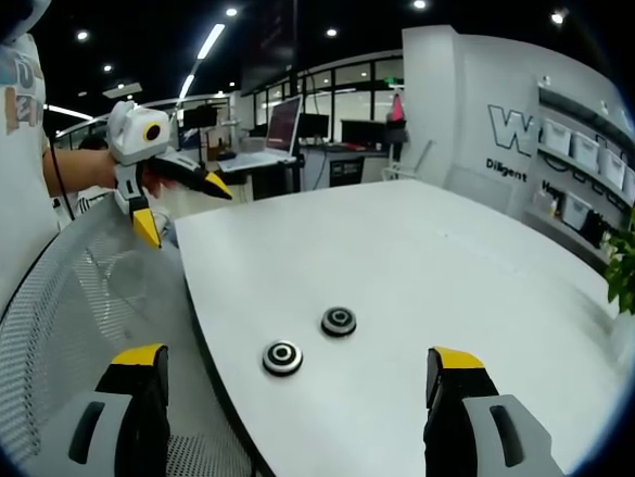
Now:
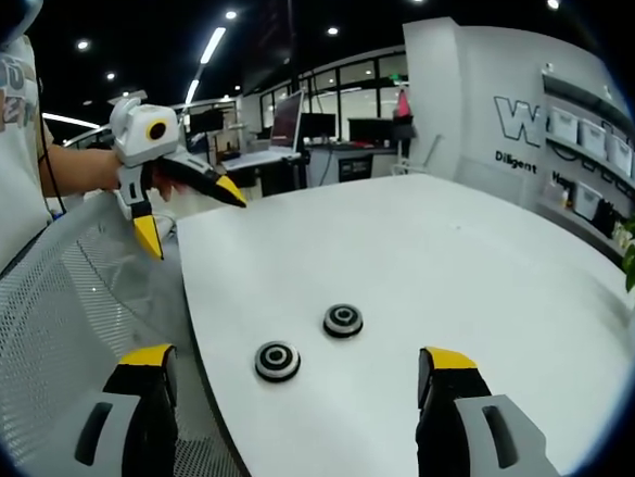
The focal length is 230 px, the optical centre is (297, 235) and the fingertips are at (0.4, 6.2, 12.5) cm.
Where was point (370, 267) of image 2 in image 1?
[363, 273]
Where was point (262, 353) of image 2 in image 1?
[269, 350]
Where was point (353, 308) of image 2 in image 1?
[348, 310]
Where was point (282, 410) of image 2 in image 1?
[289, 401]
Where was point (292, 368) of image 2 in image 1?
[295, 364]
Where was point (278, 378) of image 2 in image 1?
[284, 373]
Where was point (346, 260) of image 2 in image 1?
[340, 265]
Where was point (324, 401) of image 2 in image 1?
[324, 393]
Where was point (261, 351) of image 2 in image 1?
[268, 348]
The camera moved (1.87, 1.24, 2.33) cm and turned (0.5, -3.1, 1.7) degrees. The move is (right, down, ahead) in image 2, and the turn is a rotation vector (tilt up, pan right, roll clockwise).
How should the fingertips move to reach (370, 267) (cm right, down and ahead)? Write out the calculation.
In image 1: (363, 273)
Lens distortion: small
Corrected for the turn = (363, 273) rotated by (-0.5, 3.1, -1.7) degrees = (378, 274)
Disparity in x = 378 - 370 = 8 px, too small to triangulate
Estimated depth ≈ 34.6 cm
Right of the camera ≈ 11.4 cm
Down from the camera ≈ 5.1 cm
Offset = (right, down, depth) - fingertips = (11.4, 5.1, 34.6) - (0.4, 6.2, 12.5) = (11.0, -1.1, 22.1) cm
Between the fingers? no
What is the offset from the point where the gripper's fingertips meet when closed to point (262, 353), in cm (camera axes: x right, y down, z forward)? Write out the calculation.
In image 1: (269, 350)
Lens distortion: large, but it has little effect on this depth
Corrected for the turn = (269, 350) rotated by (-0.5, 3.1, -1.7) degrees = (285, 353)
Disparity in x = 285 - 262 = 23 px
Pixels from centre = 285 - 297 = -12 px
Depth = (focal length * move right - pixels from centre * move ahead) / disparity = (230 * 1.87 - (-12) * 2.33) / 23 = (430.1 - (-27.96)) / 23 = 458.06 / 23 = 19.9 cm
Right of the camera ≈ -3.4 cm
Down from the camera ≈ 11.4 cm
Offset = (right, down, depth) - fingertips = (-3.4, 11.4, 19.9) - (0.4, 6.2, 12.5) = (-3.8, 5.2, 7.4) cm
Between the fingers? no
